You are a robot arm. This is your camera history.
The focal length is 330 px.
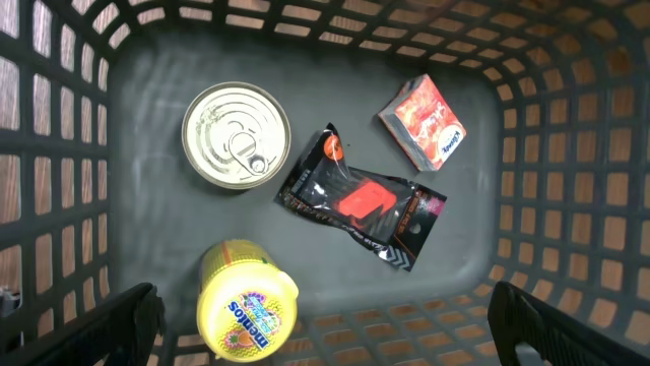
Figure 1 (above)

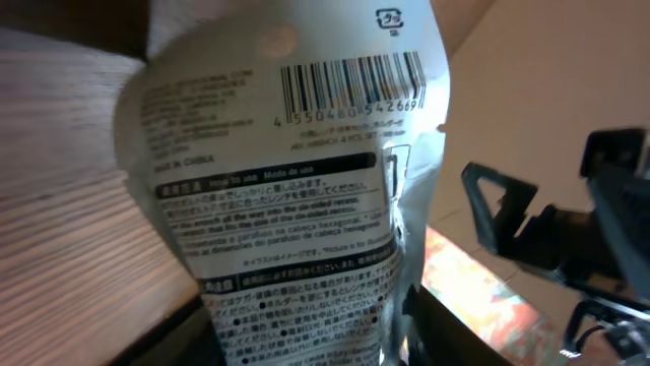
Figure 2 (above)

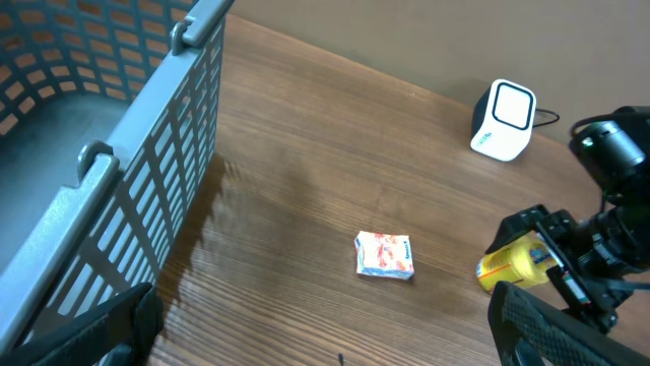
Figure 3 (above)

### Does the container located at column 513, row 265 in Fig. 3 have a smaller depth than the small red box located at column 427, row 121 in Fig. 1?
no

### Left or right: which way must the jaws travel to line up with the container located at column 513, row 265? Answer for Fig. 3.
right

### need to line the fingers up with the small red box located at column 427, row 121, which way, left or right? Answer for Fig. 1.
right

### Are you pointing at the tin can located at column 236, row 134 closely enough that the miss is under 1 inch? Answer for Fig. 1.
no

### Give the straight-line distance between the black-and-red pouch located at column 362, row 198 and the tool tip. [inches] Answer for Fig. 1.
7.6 inches

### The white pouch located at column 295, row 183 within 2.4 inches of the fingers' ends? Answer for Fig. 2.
yes

